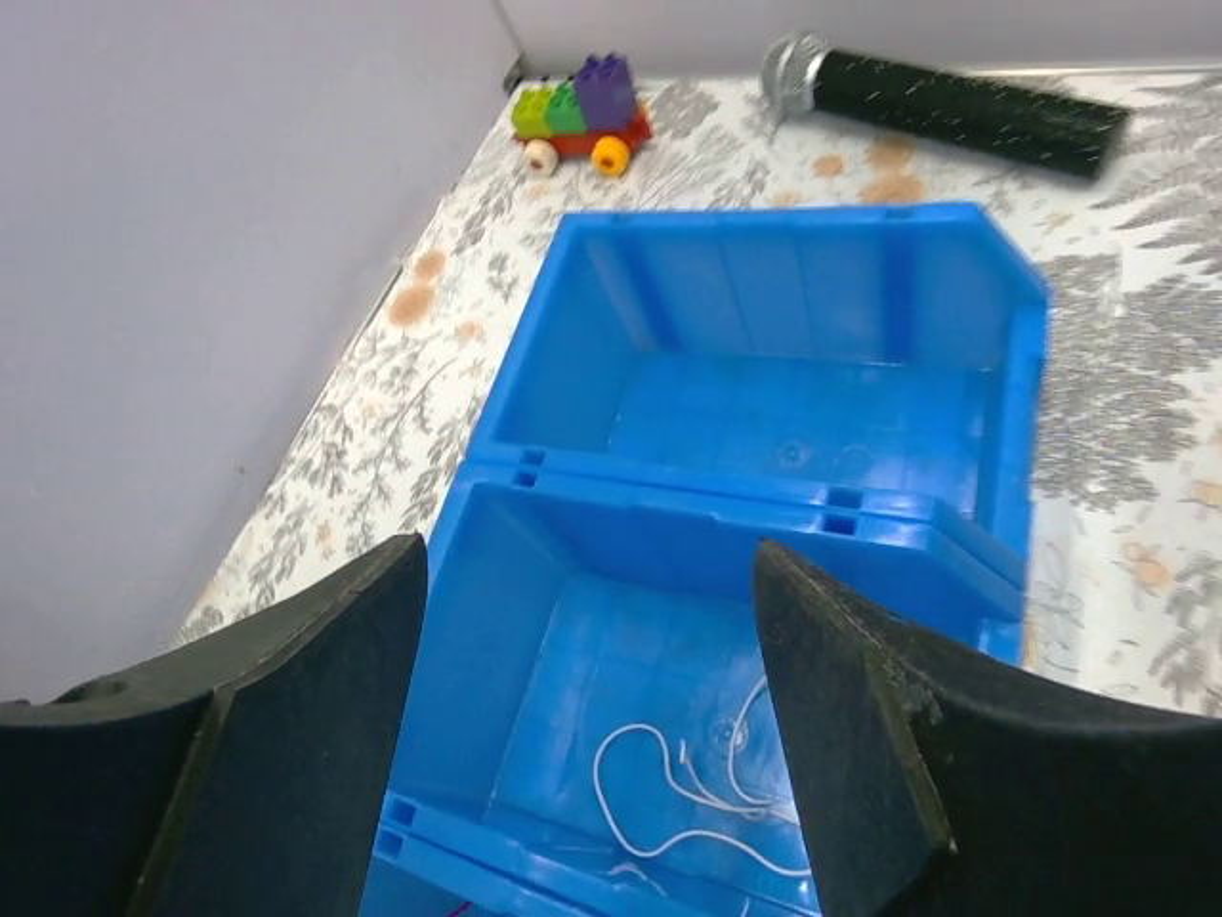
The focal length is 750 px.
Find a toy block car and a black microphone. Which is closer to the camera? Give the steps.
Toy block car: at (583, 106), depth ~ 54.7 cm
Black microphone: at (955, 106), depth ~ 45.2 cm
Depths: 45.2 < 54.7
Closer to the camera: black microphone
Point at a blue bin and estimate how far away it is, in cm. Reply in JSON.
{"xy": [764, 507], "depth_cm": 28.6}
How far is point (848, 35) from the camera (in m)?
0.56
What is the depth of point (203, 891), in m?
0.07
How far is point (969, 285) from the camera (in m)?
0.35
